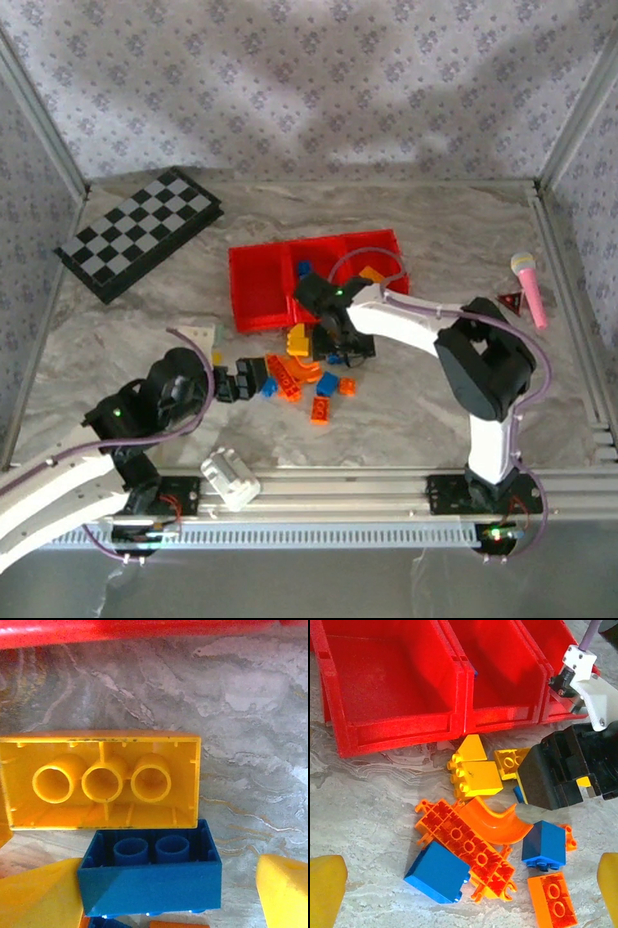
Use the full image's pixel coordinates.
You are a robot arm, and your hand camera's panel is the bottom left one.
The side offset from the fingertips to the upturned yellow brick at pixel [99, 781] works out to 2.6 centimetres to the left.
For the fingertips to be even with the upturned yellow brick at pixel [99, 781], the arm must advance 1.0 centimetres.
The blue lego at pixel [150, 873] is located 1.5 centimetres from the end effector's fingertips.
